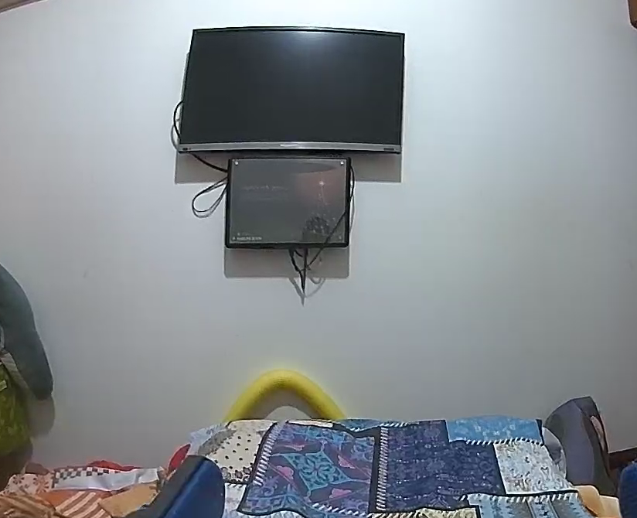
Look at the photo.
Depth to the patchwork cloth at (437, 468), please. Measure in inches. 28.4 inches
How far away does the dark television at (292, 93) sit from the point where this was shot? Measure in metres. 1.505 metres
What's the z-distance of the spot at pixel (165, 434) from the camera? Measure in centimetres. 156.6 centimetres
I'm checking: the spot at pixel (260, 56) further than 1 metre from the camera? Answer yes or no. yes
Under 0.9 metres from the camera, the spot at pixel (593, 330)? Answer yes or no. no
